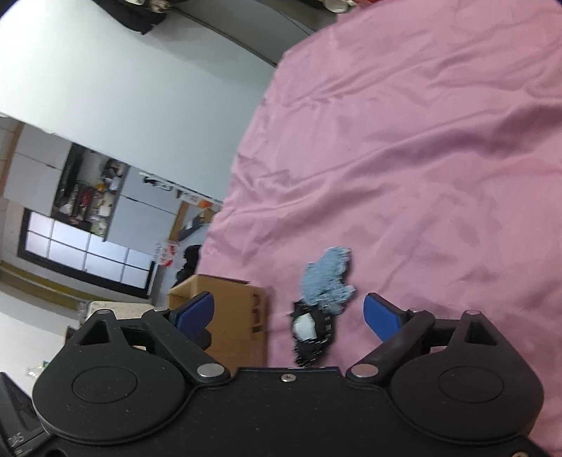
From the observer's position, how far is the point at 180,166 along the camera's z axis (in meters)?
1.34

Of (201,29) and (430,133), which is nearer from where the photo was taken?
(430,133)

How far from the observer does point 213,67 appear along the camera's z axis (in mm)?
1255

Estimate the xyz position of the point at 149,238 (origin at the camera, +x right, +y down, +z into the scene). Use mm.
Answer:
(-1397, 66, 2373)

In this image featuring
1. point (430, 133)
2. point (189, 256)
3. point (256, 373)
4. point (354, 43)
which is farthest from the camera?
point (189, 256)

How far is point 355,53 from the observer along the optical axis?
0.33m

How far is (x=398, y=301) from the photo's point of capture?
18.6 cm

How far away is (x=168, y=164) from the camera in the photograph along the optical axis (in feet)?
4.29

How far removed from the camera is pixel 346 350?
21.1cm

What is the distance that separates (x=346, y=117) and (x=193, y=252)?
164.4 centimetres

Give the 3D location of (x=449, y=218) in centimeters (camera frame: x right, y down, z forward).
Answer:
(11.9, -1.0, 16.8)

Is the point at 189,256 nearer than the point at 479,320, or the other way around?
the point at 479,320

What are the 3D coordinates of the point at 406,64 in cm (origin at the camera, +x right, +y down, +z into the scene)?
(14.0, -20.0, 24.4)

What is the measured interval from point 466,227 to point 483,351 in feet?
0.43

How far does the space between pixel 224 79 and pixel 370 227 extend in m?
1.47

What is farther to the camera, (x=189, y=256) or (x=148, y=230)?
(x=148, y=230)

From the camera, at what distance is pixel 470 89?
164mm

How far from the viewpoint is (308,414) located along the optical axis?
0.142 feet

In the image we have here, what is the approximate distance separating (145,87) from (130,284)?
7.893 feet

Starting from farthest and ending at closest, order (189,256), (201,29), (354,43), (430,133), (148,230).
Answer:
(148,230) → (189,256) → (201,29) → (354,43) → (430,133)

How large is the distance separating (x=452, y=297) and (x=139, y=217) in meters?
2.64

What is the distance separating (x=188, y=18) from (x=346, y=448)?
5.725ft

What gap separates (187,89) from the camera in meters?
1.22
